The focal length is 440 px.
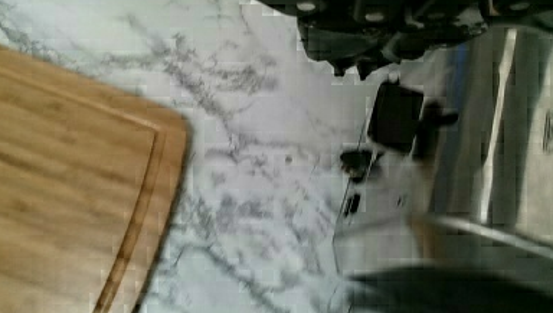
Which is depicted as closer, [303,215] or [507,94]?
[507,94]

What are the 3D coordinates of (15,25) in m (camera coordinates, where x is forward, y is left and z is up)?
(0.390, 0.231, 0.116)

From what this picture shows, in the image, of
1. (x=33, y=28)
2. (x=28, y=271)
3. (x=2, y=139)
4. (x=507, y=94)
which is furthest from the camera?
(x=33, y=28)

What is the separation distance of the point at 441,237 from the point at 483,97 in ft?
0.25

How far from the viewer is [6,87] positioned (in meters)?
0.36

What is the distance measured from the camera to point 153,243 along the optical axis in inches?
13.43

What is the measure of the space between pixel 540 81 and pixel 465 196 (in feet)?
0.24

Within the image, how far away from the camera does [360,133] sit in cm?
41.3

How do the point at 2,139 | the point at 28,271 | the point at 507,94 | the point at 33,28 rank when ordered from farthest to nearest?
the point at 33,28
the point at 2,139
the point at 28,271
the point at 507,94

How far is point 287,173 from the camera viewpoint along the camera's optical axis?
39.2 centimetres

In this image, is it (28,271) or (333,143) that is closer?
(28,271)

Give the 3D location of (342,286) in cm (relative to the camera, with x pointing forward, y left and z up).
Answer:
(37.2, -5.4, -10.8)

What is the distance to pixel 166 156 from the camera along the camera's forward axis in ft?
1.18

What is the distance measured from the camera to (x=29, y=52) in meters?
0.39

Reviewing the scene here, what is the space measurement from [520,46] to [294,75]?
0.21 m

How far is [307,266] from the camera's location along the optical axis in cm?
37.3

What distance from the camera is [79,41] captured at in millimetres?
395

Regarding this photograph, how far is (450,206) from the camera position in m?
0.22

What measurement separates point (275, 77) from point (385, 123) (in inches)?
7.30

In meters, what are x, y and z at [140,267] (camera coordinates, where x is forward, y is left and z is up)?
(0.335, 0.102, -0.083)

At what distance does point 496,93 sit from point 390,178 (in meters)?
0.08

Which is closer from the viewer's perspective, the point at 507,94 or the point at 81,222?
the point at 507,94

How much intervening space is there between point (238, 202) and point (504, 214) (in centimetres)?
21.9
